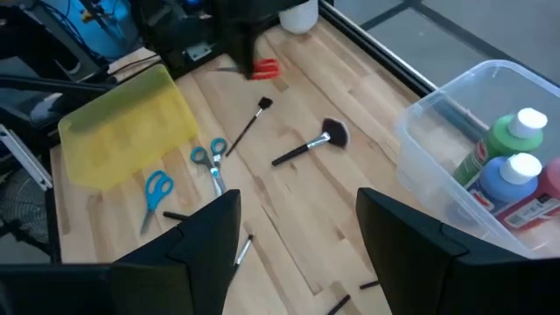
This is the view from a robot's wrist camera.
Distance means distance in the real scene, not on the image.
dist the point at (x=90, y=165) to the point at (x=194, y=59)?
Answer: roughly 32.9 centimeters
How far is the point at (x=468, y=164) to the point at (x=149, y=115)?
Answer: roughly 62.5 centimeters
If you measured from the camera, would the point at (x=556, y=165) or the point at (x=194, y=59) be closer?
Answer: the point at (x=556, y=165)
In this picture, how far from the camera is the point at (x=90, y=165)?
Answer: roughly 59.8 centimeters
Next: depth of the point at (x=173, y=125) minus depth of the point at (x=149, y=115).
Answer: roughly -10.1 centimeters
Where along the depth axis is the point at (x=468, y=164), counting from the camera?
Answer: roughly 40.0 centimeters
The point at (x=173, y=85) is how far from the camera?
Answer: roughly 59.7 centimeters
